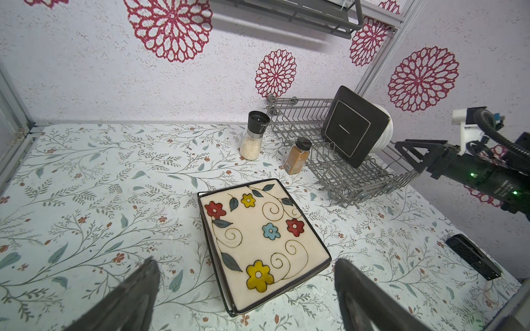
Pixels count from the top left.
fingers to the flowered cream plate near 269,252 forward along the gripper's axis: 18.2 cm.
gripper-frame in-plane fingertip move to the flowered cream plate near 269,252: Right 4.1 cm, then down 21.0 cm.
